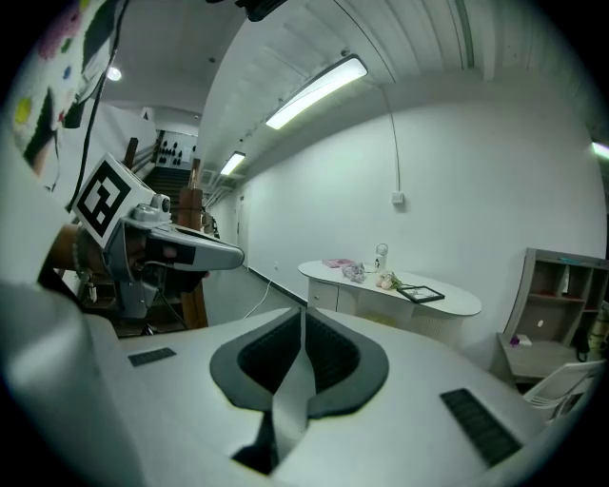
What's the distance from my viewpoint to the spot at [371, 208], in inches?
~46.9 inches
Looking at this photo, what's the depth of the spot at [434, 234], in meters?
~0.826 meters
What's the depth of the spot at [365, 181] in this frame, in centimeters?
~121.6 centimeters
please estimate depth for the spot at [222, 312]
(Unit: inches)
~61.4 inches
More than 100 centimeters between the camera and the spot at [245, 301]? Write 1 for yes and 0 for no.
1
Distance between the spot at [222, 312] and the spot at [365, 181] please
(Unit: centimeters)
~219.1 centimeters
